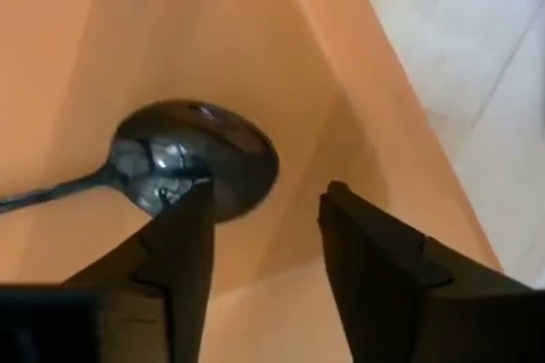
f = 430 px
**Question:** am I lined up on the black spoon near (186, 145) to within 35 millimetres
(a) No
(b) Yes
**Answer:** (b)

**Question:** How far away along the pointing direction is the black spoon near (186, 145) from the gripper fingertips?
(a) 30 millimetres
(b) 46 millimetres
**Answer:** (a)

